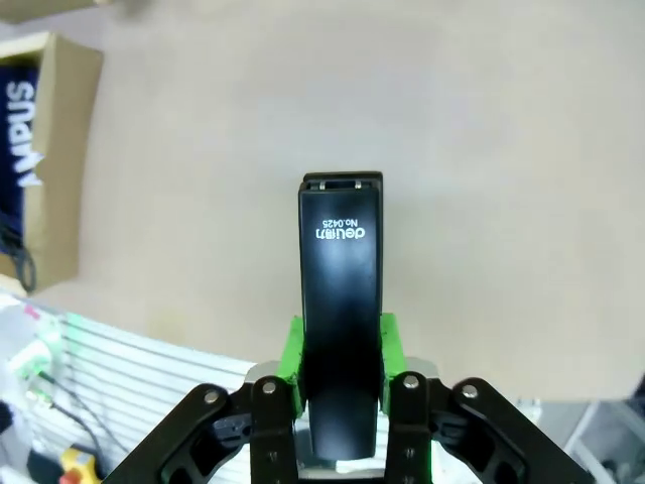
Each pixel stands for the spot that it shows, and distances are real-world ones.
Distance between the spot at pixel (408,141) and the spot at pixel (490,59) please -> 11.6 centimetres
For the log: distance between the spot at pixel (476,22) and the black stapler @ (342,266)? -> 29.9 centimetres
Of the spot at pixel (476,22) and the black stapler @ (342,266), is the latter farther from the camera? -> Nope
